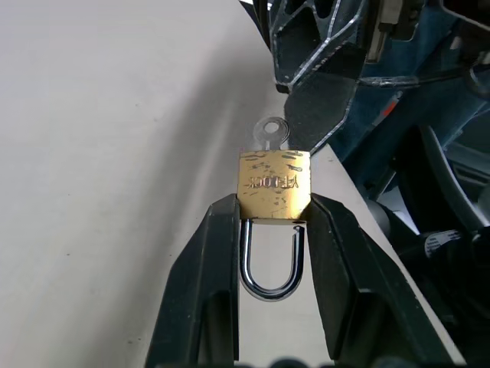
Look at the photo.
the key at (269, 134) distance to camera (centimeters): 11
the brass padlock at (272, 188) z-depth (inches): 4
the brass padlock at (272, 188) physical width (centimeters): 2
